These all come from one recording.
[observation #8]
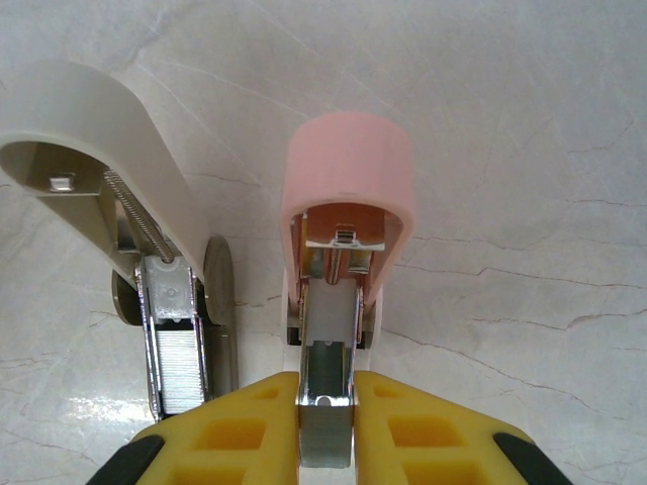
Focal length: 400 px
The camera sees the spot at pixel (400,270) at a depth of 12.9 centimeters.
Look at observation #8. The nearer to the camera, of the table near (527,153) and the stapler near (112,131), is the stapler.
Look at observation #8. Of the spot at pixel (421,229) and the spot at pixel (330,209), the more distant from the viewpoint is the spot at pixel (421,229).
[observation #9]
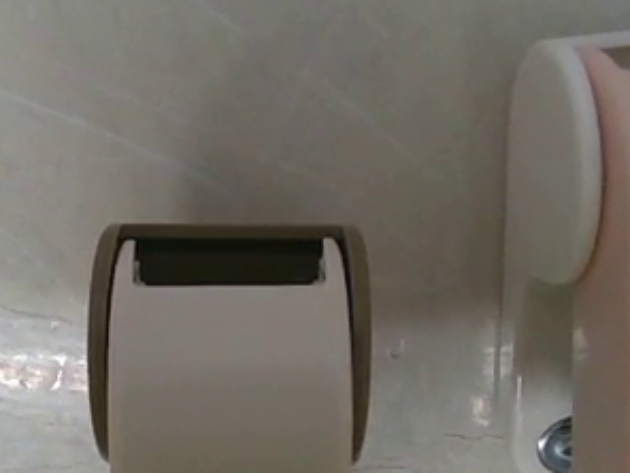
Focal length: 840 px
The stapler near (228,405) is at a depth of 7.4 centimeters.
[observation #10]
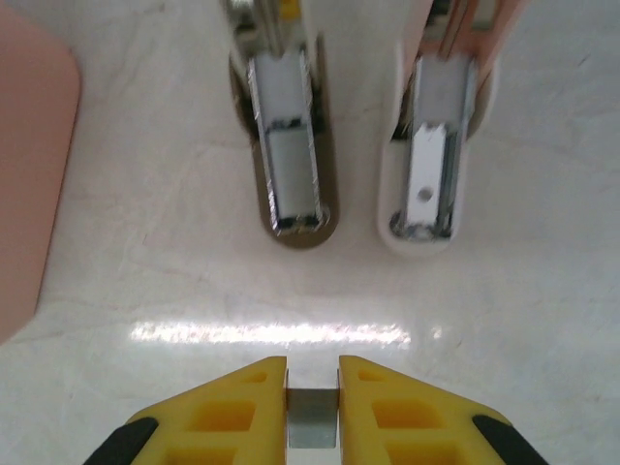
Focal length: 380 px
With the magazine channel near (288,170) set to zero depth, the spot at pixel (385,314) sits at 2.7 centimeters.
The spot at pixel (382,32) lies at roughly 12.2 centimeters from the camera.
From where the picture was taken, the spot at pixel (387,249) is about 13.7 centimeters away.
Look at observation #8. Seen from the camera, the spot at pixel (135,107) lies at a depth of 6.9 centimeters.
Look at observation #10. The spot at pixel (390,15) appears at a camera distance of 12.1 centimeters.
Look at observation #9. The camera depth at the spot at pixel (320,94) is 10.3 centimeters.
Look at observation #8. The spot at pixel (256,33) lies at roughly 12.3 centimeters from the camera.
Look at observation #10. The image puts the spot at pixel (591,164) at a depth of 12.6 centimeters.
